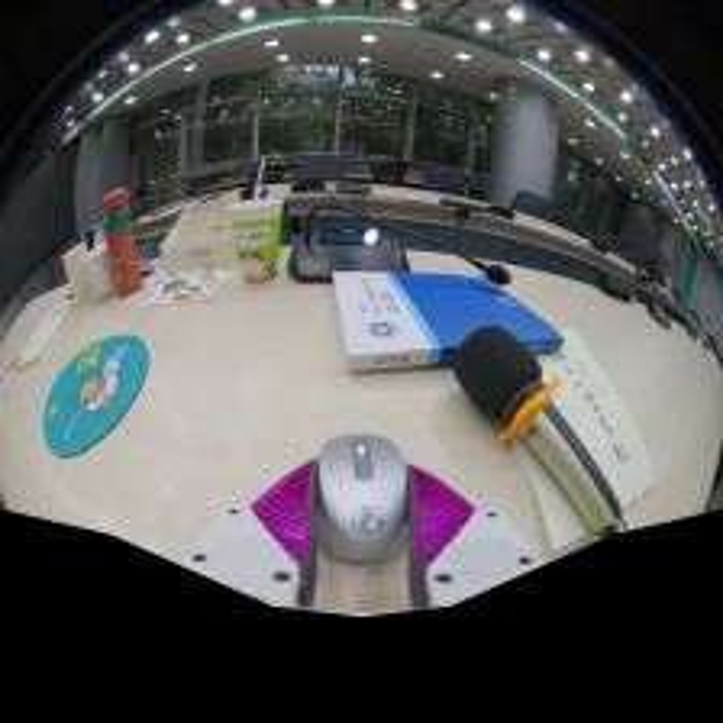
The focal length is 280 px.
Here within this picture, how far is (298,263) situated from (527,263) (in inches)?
133.92

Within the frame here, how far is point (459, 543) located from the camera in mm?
80

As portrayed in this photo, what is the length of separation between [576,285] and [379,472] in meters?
0.864

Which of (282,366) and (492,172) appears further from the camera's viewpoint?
(492,172)

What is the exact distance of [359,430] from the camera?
0.233m

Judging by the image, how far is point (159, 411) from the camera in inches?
8.70

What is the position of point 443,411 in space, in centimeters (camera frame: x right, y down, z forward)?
(7.7, 4.8, 25.6)

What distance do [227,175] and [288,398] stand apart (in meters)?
4.963

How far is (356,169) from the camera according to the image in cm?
371.1

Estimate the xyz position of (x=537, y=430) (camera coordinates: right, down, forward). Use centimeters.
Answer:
(14.0, 5.6, 18.8)

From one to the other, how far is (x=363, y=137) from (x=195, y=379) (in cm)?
520.0

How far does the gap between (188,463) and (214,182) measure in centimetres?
497.3

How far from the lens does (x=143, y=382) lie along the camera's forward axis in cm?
24.5

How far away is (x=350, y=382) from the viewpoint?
27.6 centimetres

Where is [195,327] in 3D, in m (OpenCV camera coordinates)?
(-0.224, -0.044, 0.330)

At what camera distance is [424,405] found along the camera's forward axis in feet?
0.855

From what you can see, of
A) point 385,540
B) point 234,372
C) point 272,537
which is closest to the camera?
point 272,537

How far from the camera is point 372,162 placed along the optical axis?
3790 millimetres

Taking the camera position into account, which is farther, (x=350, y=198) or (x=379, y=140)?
(x=379, y=140)

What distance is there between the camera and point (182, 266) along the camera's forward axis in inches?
18.87

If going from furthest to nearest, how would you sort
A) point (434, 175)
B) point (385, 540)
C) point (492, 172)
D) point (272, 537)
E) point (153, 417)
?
1. point (492, 172)
2. point (434, 175)
3. point (153, 417)
4. point (385, 540)
5. point (272, 537)

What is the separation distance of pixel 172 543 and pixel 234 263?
49.7 cm

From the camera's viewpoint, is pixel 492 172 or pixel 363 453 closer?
pixel 363 453
